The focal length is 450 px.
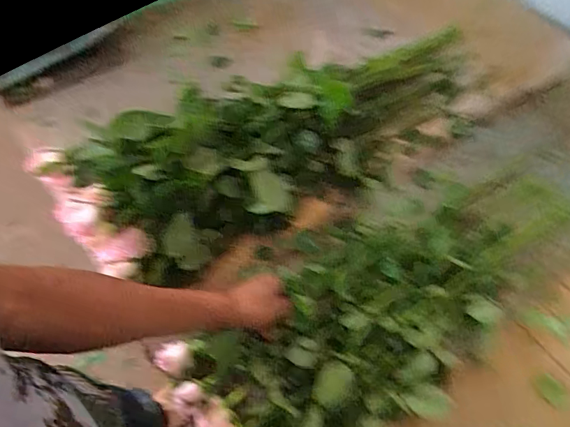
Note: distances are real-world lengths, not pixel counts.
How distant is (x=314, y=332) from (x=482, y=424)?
237mm

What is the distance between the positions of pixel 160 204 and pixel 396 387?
398mm

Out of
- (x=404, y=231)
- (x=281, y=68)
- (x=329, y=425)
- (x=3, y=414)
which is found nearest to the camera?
(x=3, y=414)

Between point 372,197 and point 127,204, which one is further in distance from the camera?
point 372,197

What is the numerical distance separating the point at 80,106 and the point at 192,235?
34.5 cm

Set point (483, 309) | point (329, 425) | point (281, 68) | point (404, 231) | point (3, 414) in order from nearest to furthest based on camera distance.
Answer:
point (3, 414) < point (329, 425) < point (483, 309) < point (404, 231) < point (281, 68)

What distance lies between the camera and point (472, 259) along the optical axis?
0.658 meters

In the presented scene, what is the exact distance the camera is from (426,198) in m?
0.751

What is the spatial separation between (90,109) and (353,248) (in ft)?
1.681

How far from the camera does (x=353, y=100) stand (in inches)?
28.01

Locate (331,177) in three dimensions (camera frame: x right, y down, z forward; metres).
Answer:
(0.075, -0.058, 0.728)

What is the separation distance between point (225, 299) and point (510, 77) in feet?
2.513

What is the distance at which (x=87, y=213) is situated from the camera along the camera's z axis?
0.600 metres

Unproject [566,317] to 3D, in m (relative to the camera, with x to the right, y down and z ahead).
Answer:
(0.404, 0.150, 0.649)

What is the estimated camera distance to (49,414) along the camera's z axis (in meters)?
0.334

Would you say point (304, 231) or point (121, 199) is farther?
point (304, 231)

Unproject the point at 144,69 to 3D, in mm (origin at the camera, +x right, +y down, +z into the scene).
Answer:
(-254, -262, 822)

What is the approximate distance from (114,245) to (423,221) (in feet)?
1.511

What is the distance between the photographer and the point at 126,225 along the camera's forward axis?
62.0 cm

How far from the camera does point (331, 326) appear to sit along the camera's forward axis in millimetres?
627

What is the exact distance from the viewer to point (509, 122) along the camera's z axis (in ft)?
2.639

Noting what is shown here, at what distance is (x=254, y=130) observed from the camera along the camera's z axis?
691 millimetres

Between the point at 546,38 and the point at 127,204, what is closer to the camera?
the point at 127,204
